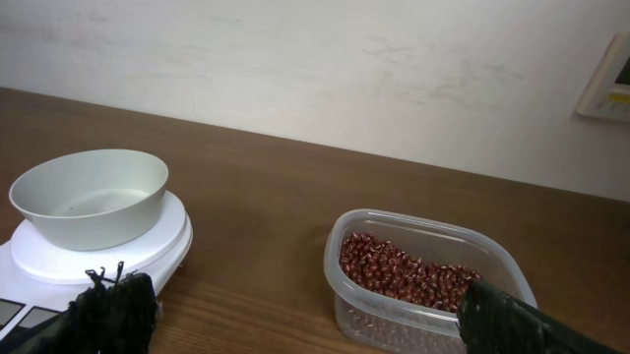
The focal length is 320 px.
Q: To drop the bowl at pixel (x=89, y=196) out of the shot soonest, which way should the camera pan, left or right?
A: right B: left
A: A
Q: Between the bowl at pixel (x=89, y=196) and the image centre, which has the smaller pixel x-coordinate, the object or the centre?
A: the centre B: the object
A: B
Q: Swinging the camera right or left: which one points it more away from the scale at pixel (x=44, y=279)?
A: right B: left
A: A
